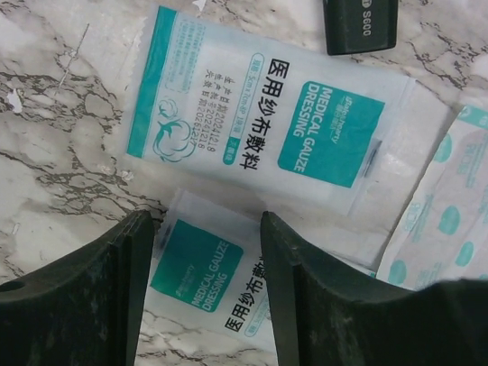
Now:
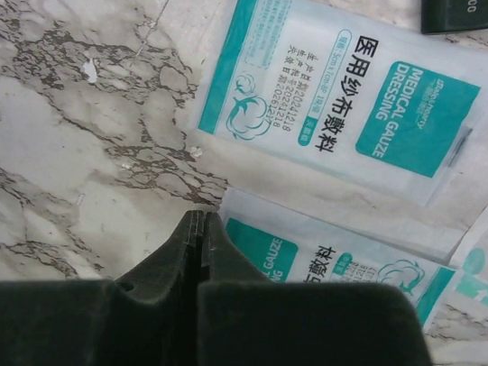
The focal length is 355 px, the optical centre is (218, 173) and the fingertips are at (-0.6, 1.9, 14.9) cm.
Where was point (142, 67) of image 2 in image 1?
[66, 95]
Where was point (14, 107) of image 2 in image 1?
out of view
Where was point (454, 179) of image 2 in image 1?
[370, 188]
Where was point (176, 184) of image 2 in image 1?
[110, 208]
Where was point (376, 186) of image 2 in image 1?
[301, 198]
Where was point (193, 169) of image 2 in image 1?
[126, 192]
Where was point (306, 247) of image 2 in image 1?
[250, 251]
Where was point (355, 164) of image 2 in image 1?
[279, 179]
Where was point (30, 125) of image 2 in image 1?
out of view
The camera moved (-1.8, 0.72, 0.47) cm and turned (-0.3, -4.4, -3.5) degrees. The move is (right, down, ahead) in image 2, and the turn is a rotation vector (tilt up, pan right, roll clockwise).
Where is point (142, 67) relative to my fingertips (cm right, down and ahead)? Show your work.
In image 1: (66, 95)
Lens distortion: small
Without the rotation = (66, 95) rotated by (0.3, 4.4, 3.5) degrees = (102, 87)
Disparity in x = 102 − 142 = -40 px
Pixels from centre = 102 − 218 = -116 px
Depth = (focal length × move right − pixels from centre × move ahead) ÷ disparity = (355 × (-1.8) − (-116) × 0.47) ÷ (-40) = (-639 − (-54.52)) ÷ (-40) = -584.48 ÷ (-40) = 14.6 cm
Right of the camera = (x − centre x) × depth ÷ focal length = (142 − 218) × 14.6 ÷ 355 = -3.1 cm
Down from the camera = (y − centre y) × depth ÷ focal length = (67 − 173) × 14.6 ÷ 355 = -4.4 cm
From the fingertips = (right, down, depth) − fingertips = (-3.1, -4.4, 14.6) − (-0.6, 1.9, 14.9) = (-2.5, -6.3, -0.3) cm
Between the fingers? no
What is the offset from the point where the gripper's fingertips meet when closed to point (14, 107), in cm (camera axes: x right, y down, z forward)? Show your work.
In image 1: out of view, so can't triangulate
Estimated depth ≈ 15.5 cm
Right of the camera = (x − centre x) × depth ÷ focal length = (14 − 218) × 15.5 ÷ 355 = -8.9 cm
Down from the camera = (y − centre y) × depth ÷ focal length = (107 − 173) × 15.5 ÷ 355 = -2.9 cm
From the fingertips = (right, down, depth) − fingertips = (-8.9, -2.9, 15.5) − (-0.6, 1.9, 14.9) = (-8.3, -4.8, 0.6) cm
Between the fingers? no
